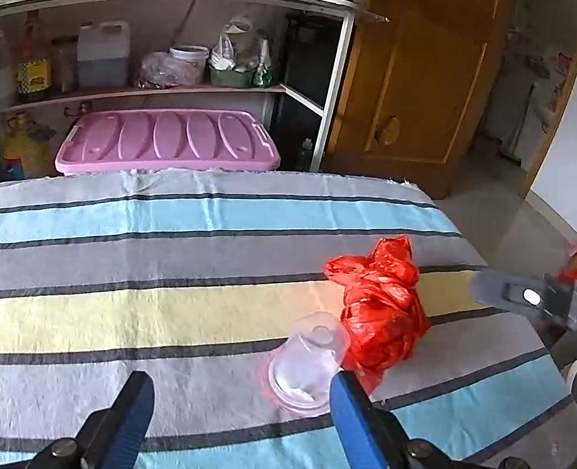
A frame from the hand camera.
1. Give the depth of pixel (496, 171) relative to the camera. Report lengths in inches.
100.2
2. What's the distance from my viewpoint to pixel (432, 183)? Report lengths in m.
1.567
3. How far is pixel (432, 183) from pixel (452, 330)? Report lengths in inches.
58.1
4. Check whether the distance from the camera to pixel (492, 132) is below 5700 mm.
yes
